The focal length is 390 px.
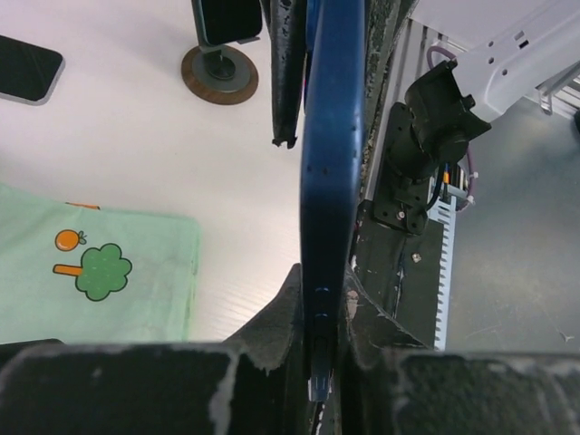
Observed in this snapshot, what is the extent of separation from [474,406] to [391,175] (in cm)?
48.1

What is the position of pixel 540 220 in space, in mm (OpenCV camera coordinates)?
(370, 5, 543)

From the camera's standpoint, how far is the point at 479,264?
483mm

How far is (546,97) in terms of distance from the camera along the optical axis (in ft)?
2.219

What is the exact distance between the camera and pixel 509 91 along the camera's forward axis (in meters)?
0.350

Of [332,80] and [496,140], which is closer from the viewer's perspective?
[332,80]

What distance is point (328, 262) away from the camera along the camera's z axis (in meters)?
0.064

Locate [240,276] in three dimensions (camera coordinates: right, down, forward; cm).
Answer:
(-4.9, 6.0, 40.3)

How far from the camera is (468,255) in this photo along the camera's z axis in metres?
0.485

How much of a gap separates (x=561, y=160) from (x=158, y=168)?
62.2 centimetres

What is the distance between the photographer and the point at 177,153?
0.442 meters

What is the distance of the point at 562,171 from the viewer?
60.3 centimetres

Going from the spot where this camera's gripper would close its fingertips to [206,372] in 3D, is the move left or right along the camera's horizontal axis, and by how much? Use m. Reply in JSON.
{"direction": "left", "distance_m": 0.019}

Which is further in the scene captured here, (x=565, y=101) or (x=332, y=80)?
(x=565, y=101)

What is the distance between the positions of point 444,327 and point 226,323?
9.64 inches

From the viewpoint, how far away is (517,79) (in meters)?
0.341

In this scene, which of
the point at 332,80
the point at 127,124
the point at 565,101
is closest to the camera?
the point at 332,80

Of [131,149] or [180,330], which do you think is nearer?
[180,330]

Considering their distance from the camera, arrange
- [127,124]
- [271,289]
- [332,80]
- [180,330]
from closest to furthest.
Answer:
[332,80] → [180,330] → [271,289] → [127,124]

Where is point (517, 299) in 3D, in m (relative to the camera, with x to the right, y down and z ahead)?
(0.292, 0.106, 0.475)

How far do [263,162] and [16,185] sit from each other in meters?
0.239

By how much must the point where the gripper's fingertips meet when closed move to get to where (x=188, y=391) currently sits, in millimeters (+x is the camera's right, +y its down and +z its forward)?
(-21, -5, -116)

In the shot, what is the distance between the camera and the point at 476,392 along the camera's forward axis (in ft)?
0.100

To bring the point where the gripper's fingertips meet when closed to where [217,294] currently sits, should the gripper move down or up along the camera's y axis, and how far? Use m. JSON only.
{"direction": "down", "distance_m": 0.056}

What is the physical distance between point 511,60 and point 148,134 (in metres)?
0.375

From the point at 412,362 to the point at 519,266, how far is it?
55.6cm

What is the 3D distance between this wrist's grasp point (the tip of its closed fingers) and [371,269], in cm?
30.7
